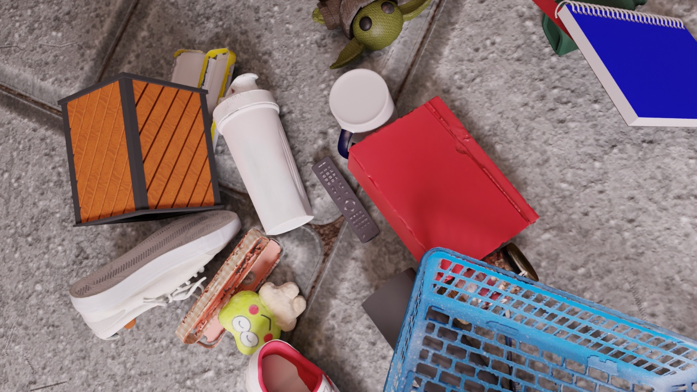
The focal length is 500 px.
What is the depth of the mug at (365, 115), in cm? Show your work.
Edge pixels: (337, 150), (394, 104)
True size parallel to the image plane: about 10.0 cm
Size in pixels = sqrt((394 - 337)^2 + (150 - 104)^2) = 73 px
Depth = focal length * true size / size in pixels = 500 * 10.0 / 73 = 68.5 cm
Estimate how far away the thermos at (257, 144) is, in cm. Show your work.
Edge pixels: (231, 82), (298, 227)
True size parallel to the image plane: about 22.8 cm
Size in pixels = sqrt((298 - 231)^2 + (227 - 82)^2) = 160 px
Depth = focal length * true size / size in pixels = 500 * 22.8 / 160 = 71.2 cm
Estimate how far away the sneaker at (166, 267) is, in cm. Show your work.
Edge pixels: (82, 319), (239, 219)
True size parallel to the image plane: about 25.5 cm
Size in pixels = sqrt((239 - 82)^2 + (319 - 219)^2) = 186 px
Depth = focal length * true size / size in pixels = 500 * 25.5 / 186 = 68.5 cm
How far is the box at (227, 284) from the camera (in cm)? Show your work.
Edge pixels: (270, 237), (189, 344)
True size parallel to the image plane: about 18.8 cm
Size in pixels = sqrt((270 - 189)^2 + (344 - 237)^2) = 134 px
Depth = focal length * true size / size in pixels = 500 * 18.8 / 134 = 70.1 cm
